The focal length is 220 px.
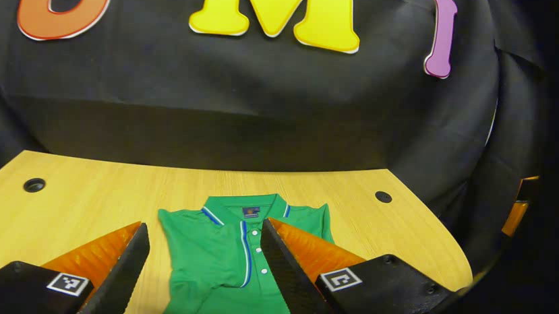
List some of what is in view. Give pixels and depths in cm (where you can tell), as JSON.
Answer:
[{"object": "wooden table", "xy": [73, 217]}, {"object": "green polo shirt", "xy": [231, 292], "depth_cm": 24.2}]

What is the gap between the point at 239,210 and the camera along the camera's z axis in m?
0.40

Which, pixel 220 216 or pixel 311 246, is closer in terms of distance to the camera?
pixel 311 246

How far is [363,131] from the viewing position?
51.3 cm

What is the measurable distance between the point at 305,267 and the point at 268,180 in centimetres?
40.0

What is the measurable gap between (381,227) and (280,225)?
0.42 metres

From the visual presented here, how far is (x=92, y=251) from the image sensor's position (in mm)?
71

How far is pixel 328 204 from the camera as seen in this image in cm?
48.2

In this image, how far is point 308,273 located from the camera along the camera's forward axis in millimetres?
95

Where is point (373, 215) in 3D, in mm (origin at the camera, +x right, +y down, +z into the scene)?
(243, 166, 491)

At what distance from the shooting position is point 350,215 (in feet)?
1.54

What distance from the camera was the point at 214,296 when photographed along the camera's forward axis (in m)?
0.23

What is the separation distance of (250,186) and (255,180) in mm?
30

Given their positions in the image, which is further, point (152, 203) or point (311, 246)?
point (152, 203)

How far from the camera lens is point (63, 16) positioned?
0.464 ft

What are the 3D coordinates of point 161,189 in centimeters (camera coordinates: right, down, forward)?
(-23.8, 8.2, 39.2)

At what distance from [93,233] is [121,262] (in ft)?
1.00
